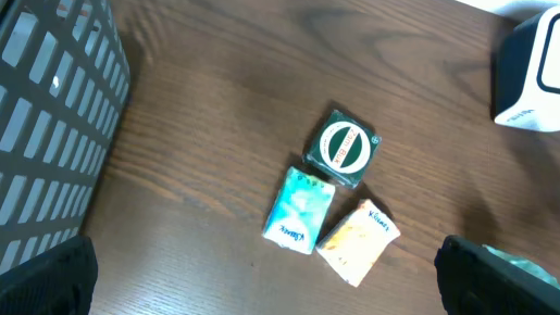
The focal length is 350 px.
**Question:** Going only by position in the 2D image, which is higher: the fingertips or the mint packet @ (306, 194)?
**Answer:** In the 2D image, the mint packet @ (306, 194) appears higher than the fingertips.

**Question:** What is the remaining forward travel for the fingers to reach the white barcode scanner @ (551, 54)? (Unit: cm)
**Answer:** Along where the gripper points, the separation between its tips and the white barcode scanner @ (551, 54) is 29.9cm.

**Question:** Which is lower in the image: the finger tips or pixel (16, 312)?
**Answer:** In the image, pixel (16, 312) appears lower than the finger tips.

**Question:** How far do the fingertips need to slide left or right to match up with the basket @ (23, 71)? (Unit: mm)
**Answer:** Lining my fingers up with the basket @ (23, 71) takes a sideways move of 113mm left.

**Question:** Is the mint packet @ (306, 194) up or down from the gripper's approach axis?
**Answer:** To aim directly at the mint packet @ (306, 194), the end effector must shift, in its own frame, down.

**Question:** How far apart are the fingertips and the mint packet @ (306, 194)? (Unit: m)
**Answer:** The gap from the gripper tips to the mint packet @ (306, 194) is around 0.265m.

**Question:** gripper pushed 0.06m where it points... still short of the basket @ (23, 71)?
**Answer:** Yes

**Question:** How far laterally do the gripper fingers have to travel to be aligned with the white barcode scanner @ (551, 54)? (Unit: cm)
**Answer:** The TCP must translate sideways to align with the white barcode scanner @ (551, 54), by 30.6cm right.

